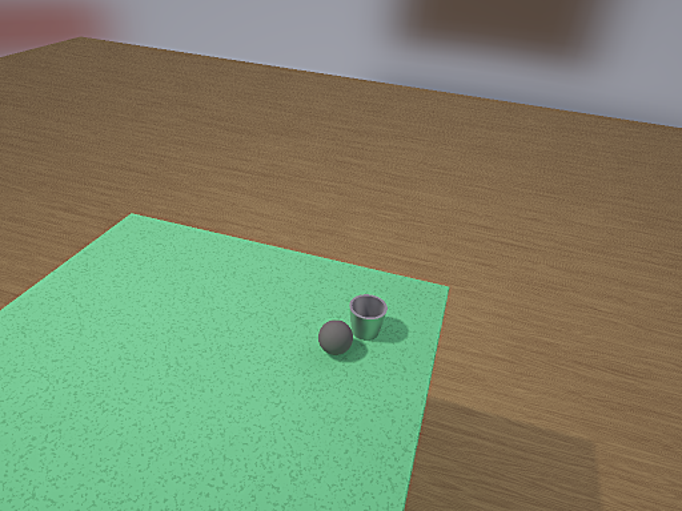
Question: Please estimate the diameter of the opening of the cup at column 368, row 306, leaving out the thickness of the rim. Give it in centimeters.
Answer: ~6.1 centimeters.

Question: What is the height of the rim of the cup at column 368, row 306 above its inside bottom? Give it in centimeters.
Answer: ~5.9 centimeters.

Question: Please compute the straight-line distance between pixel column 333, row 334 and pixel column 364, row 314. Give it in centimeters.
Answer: ~11.9 centimeters.

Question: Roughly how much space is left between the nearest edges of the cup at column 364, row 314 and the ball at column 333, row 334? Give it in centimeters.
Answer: ~1.6 centimeters.

